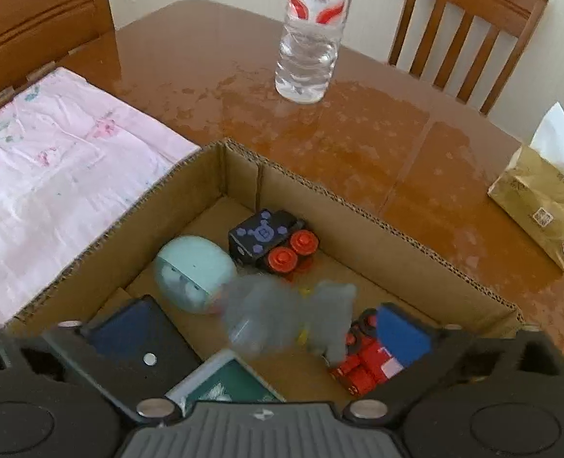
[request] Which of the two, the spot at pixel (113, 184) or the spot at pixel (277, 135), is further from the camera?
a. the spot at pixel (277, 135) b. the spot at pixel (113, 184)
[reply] a. the spot at pixel (277, 135)
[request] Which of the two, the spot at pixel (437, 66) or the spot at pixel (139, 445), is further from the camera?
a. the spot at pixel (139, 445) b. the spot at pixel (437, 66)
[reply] b. the spot at pixel (437, 66)
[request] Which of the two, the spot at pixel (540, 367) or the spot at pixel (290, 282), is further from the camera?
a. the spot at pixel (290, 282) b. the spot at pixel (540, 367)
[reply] a. the spot at pixel (290, 282)
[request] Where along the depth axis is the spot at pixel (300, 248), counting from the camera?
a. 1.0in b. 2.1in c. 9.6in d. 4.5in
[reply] c. 9.6in
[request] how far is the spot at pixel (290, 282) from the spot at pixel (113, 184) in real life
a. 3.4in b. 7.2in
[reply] b. 7.2in
